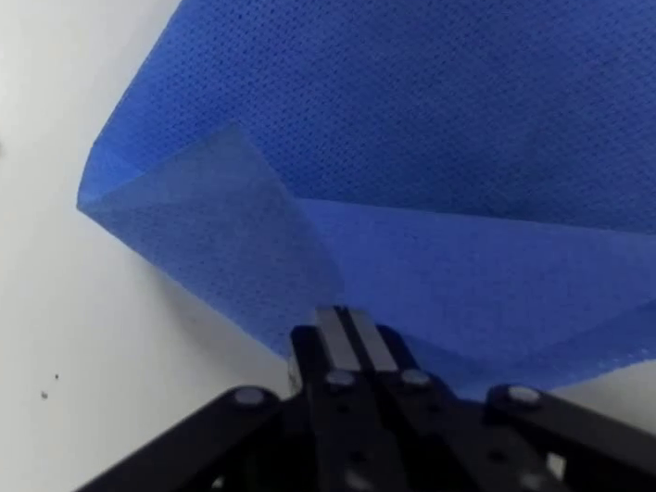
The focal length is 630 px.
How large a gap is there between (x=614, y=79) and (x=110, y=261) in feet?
0.83

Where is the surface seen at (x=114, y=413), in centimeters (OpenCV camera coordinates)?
(-13.2, 10.4, 37.4)

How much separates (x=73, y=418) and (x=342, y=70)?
0.871 feet

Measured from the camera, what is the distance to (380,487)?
0.09 m

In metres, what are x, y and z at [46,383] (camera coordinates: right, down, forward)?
(-0.175, 0.086, 0.372)

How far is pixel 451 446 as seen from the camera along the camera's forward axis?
0.338 ft

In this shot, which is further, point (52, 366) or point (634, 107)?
point (52, 366)

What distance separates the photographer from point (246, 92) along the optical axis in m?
0.29

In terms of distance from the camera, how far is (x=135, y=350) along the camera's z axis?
0.36 meters

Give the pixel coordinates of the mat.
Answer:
[449, 96]

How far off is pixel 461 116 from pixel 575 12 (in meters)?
0.06

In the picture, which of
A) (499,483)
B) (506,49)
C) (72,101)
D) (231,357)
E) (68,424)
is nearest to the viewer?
(499,483)

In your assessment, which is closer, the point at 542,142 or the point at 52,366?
the point at 542,142

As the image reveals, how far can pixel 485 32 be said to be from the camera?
0.927 feet

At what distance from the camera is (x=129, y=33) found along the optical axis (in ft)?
0.98

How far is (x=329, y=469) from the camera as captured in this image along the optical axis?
0.09 m

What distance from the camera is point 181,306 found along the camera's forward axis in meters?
0.34

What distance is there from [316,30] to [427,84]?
5.4cm
